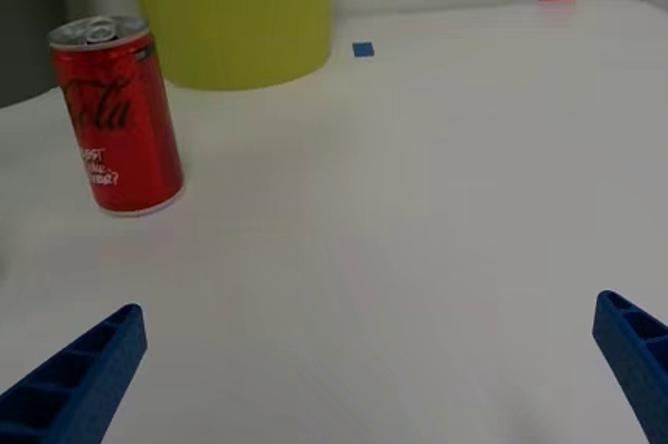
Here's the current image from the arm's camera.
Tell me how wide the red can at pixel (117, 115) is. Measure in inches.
Something like 2.0 inches.
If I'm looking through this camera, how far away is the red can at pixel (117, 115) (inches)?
Roughly 12.6 inches from the viewpoint.
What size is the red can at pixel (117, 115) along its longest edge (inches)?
Probably 4.5 inches.
